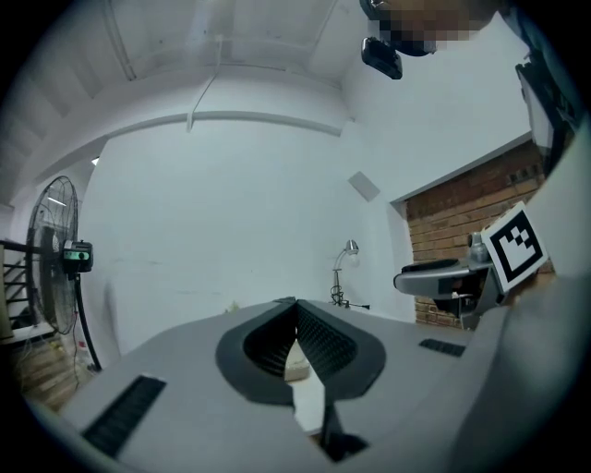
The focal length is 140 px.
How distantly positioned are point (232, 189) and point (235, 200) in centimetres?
6.9

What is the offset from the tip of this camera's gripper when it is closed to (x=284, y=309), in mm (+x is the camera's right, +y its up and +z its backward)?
(-16, 0, 18)

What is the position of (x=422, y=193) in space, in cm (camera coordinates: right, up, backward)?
(83.0, 27.3, -71.3)

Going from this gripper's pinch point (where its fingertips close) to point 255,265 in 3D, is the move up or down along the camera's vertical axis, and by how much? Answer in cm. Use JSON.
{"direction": "down", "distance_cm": 10.7}

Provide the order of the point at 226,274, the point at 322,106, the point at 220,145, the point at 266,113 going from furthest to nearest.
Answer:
the point at 322,106
the point at 266,113
the point at 220,145
the point at 226,274

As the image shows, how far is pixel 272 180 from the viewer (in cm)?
81.5

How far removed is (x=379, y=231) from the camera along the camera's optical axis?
0.875 metres

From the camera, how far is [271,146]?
86.0 cm

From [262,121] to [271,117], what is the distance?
0.076 metres

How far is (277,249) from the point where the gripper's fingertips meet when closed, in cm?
64.7

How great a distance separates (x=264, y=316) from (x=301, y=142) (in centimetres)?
112.9

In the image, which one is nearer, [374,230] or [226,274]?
[226,274]

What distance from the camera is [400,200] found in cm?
80.6

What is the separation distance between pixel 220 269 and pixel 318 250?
1.790ft

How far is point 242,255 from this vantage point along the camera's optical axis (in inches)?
27.33

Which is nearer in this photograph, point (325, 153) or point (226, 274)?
point (226, 274)

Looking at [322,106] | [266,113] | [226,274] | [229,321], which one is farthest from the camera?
[322,106]

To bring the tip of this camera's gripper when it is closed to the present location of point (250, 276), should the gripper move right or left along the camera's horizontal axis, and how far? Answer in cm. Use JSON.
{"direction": "left", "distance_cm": 24.2}

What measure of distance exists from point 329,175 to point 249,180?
21.43 inches

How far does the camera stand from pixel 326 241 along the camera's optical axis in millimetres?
832

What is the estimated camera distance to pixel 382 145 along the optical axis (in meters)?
0.840

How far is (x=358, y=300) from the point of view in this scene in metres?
0.819

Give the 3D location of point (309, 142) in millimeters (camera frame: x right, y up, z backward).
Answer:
(105, 705, -951)

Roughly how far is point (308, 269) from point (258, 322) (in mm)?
721

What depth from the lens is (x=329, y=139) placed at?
1014mm

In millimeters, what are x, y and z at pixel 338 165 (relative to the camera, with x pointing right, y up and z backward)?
(322, 527, -976)

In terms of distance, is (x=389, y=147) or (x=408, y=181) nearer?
(x=408, y=181)
